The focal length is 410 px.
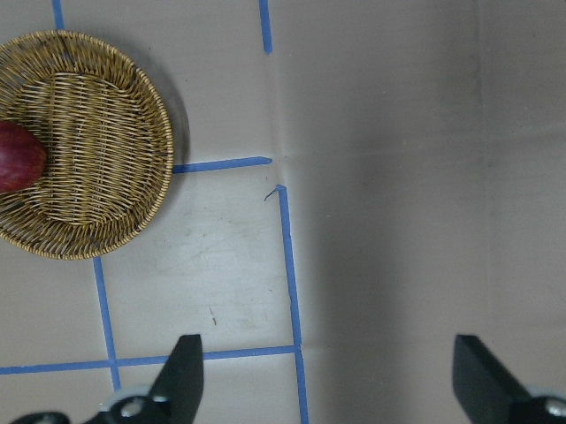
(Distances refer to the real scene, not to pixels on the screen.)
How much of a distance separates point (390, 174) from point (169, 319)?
1.058ft

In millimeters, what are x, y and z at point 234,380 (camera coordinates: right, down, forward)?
(-71, 215, 527)

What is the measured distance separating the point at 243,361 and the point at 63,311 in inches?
9.22

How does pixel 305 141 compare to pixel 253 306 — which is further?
pixel 253 306

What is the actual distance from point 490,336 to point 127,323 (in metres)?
0.453

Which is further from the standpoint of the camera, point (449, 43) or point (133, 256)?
point (133, 256)

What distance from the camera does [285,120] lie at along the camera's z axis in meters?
0.474

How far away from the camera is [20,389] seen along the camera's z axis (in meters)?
0.534

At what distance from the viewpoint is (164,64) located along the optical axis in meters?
0.466

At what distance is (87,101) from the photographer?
467mm

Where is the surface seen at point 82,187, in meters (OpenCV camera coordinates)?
(-0.243, -0.028, 0.482)

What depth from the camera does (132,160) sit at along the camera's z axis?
0.476 metres

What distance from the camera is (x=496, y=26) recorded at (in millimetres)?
453

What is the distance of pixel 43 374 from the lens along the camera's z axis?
530 millimetres

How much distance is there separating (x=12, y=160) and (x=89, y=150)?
78 mm

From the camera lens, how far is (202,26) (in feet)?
1.505

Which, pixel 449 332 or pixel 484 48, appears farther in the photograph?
pixel 449 332

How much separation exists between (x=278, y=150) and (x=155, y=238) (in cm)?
18.2

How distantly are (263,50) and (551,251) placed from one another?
41.5 centimetres

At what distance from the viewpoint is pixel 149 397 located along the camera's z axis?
112 millimetres

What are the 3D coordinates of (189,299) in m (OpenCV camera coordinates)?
(-0.125, 0.109, 0.510)
